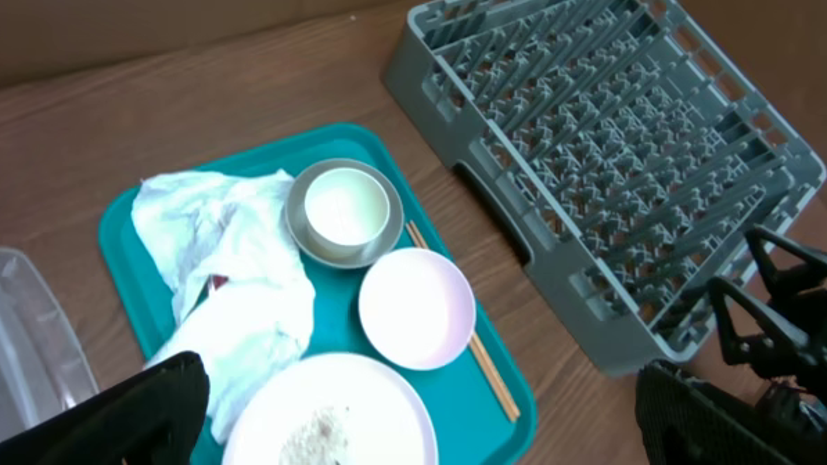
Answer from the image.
Please say distance from gripper finger tip until the teal tray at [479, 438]. Use a full sentence. Answer: The teal tray lies roughly 41.3 cm from the fingertips.
In your own frame, how far and which ways do you need to move to touch the plate at [337, 381]? Use a full sentence. Answer: For the jaws to reach the plate at [337, 381], they need to travel 8.2 cm to the left, 25.4 cm down and 24.2 cm forward.
How far the fingers are from the white napkin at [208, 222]? Tell me briefly. Answer: Distance from the fingertips to the white napkin: 38.6 cm.
